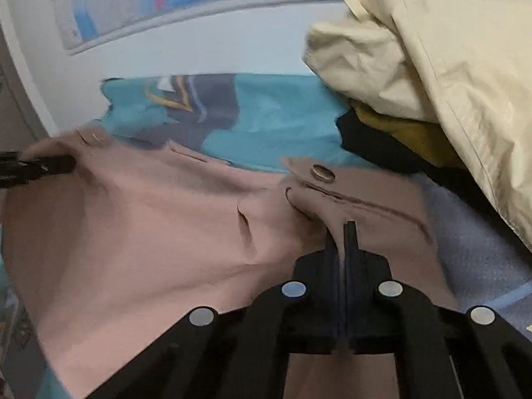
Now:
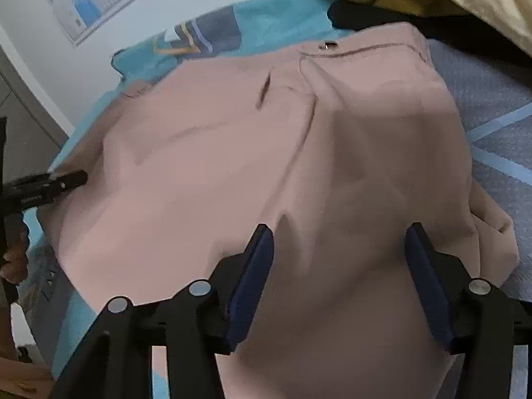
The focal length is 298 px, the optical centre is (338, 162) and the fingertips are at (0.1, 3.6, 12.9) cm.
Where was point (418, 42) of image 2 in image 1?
[425, 211]
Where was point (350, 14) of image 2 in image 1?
[362, 137]
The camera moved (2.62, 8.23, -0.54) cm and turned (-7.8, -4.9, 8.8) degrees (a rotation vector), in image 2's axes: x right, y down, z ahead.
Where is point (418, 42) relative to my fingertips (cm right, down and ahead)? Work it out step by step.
In image 1: (425, 211)
Lens distortion: too large to triangulate
Estimated depth ≈ 19.8 cm
Right of the camera ≈ 5.8 cm
Down from the camera ≈ -8.7 cm
From the fingertips = (right, down, depth) - fingertips = (5.8, -8.7, 19.8) - (0.1, 3.6, 12.9) = (5.7, -12.3, 6.9) cm
Is that point where the fingertips would close? no
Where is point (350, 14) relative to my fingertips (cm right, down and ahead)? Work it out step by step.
In image 1: (362, 137)
Lens distortion: too large to triangulate
Estimated depth ≈ 27.0 cm
Right of the camera ≈ 1.2 cm
Down from the camera ≈ -14.6 cm
From the fingertips = (right, down, depth) - fingertips = (1.2, -14.6, 27.0) - (0.1, 3.6, 12.9) = (1.1, -18.2, 14.1) cm
Is that point where the fingertips would close? no
